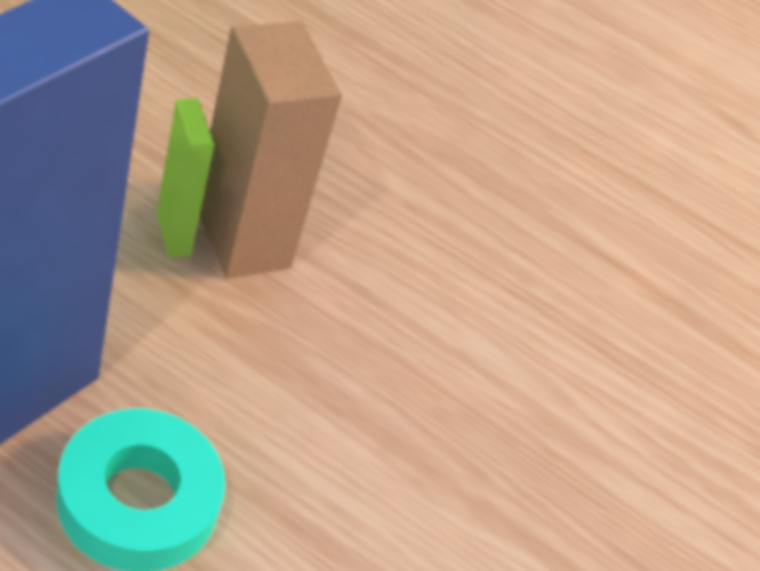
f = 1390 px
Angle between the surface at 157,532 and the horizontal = 0 degrees
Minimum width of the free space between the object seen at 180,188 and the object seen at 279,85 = 0.4 inches
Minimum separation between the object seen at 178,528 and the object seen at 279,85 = 3.9 inches
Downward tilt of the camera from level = 47 degrees
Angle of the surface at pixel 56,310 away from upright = 0 degrees
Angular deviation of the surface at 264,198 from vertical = 0 degrees
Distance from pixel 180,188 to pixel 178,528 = 6.6 inches
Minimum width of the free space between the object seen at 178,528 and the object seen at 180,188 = 4.1 inches
